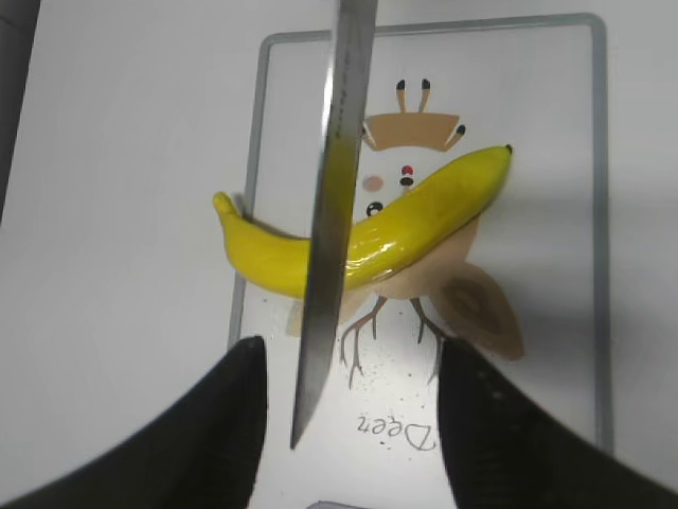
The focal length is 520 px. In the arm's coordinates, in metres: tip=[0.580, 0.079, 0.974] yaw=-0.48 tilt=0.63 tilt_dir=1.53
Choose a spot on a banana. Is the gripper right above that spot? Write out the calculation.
Banana: at (392, 239)
Going straight down, the gripper lands at: (445, 361)
Offset right in the picture ≈ -0.021 m
Offset up in the picture ≈ 0.065 m
Picture right, in the arm's axes = (cos(yaw), sin(yaw)) = (cos(-0.48), sin(-0.48)) = (0.887, -0.462)
Picture up, in the arm's axes = (-sin(yaw), cos(yaw)) = (0.462, 0.887)
Move = offset right × picture right + offset up × picture up = -0.021 × (0.887, -0.462) + 0.065 × (0.462, 0.887) = (0.011, 0.067) m
New position = tip + move = (0.580, 0.079) + (0.011, 0.067) = (0.591, 0.146) m
Distance to move = √(0.011² + 0.067²) = 0.068 m
Lined up (within 0.02 m)? 0.068 ≥ 0.02, so no
